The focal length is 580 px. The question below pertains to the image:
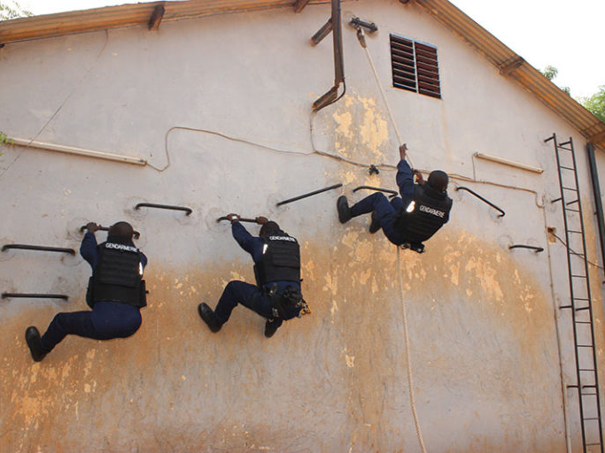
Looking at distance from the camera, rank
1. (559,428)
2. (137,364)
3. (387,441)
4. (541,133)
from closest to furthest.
(137,364) → (387,441) → (559,428) → (541,133)

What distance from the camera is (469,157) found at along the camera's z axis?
8.85m

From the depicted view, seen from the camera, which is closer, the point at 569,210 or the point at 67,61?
the point at 67,61

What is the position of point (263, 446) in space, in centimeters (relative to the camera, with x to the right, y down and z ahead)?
(-41, 234, 617)

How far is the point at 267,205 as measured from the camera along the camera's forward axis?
697 centimetres

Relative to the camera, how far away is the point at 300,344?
6.72 metres

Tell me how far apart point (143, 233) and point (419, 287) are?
369 cm

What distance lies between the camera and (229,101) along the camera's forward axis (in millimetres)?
7114

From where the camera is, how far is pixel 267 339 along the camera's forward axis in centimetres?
656

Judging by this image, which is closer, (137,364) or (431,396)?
(137,364)

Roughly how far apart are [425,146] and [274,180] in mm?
2585

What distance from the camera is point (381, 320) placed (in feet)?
24.1

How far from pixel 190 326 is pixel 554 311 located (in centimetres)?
568

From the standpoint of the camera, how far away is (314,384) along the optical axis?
21.9 feet

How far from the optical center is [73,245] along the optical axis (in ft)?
19.1

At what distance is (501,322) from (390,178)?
261cm

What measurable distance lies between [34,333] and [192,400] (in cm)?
170

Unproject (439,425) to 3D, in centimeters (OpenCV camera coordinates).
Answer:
(172, 249, 732)

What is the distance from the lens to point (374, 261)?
754 cm

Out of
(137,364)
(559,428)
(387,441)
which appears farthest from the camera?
(559,428)

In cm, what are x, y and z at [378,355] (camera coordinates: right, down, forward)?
(94, 159, 719)

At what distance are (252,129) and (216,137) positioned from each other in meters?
0.52

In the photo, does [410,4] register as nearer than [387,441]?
No
